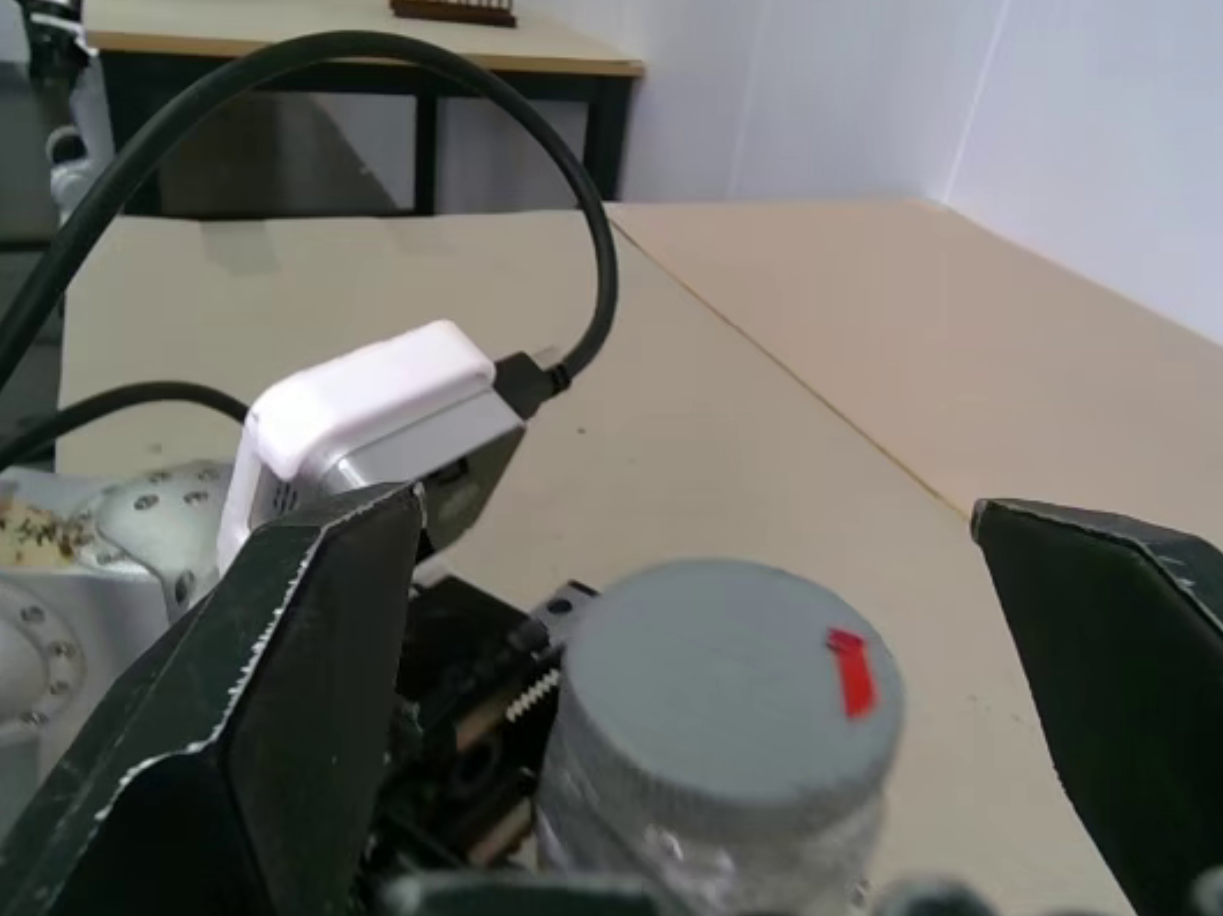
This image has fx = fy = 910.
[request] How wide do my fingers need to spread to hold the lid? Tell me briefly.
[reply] About 4.7 cm, judging by the image.
